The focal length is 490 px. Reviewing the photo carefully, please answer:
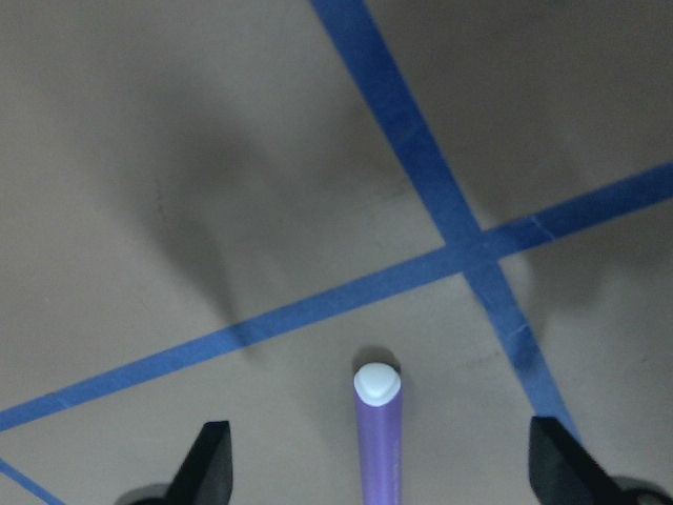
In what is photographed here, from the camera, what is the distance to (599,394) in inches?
6.22

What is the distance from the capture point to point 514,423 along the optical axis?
17.1 cm

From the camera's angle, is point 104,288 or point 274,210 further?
point 104,288

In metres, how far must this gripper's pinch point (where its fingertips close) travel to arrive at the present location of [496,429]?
0.046

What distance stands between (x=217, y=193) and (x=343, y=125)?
0.131ft

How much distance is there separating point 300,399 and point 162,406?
56 mm

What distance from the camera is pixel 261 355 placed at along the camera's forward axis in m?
0.167

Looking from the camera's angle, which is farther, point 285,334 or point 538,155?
point 285,334

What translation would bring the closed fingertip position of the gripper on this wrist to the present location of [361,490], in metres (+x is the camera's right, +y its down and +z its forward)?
(-0.003, 0.043, 0.047)

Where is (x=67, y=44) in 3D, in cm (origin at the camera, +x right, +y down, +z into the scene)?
(-6.4, -4.9, 11.4)

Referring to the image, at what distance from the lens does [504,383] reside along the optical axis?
0.527ft

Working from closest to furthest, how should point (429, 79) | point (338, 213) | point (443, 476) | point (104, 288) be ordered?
point (429, 79), point (338, 213), point (104, 288), point (443, 476)

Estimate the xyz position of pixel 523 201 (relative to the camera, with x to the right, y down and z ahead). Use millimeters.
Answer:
(46, -13, 123)

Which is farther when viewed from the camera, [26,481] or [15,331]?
[26,481]

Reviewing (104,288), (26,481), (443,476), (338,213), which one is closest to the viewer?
(338,213)

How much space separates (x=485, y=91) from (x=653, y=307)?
80 mm

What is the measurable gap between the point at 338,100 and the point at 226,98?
27mm

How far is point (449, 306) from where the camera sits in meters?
0.145

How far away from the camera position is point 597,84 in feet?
0.346

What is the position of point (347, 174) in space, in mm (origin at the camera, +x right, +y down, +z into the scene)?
(2, -21, 125)

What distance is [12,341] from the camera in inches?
7.02

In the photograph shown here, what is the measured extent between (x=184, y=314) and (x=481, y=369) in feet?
0.323

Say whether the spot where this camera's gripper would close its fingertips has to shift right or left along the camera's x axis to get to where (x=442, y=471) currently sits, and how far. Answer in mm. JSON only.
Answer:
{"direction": "right", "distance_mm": 28}

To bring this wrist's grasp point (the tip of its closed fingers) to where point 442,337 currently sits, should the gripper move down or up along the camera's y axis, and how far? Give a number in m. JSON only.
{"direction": "up", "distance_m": 0.032}

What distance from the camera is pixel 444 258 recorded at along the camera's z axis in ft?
0.445

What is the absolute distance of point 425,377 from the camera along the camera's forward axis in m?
0.164
